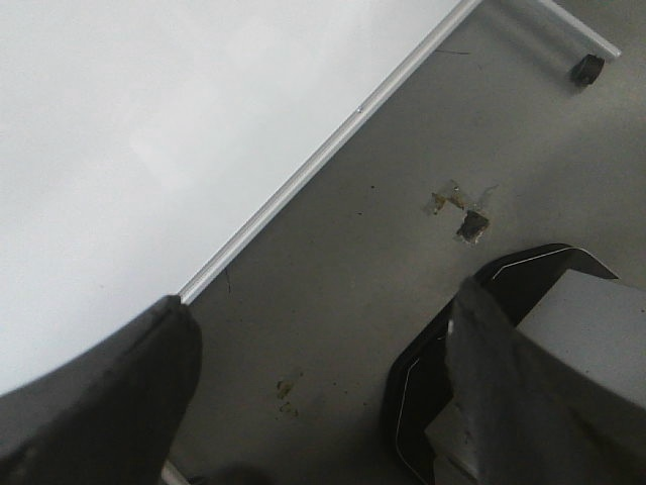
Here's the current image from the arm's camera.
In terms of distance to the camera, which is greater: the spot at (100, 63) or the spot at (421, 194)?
The spot at (421, 194).
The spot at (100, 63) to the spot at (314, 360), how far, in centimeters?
83.9 centimetres.
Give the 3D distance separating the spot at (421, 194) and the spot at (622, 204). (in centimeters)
41.2 centimetres.
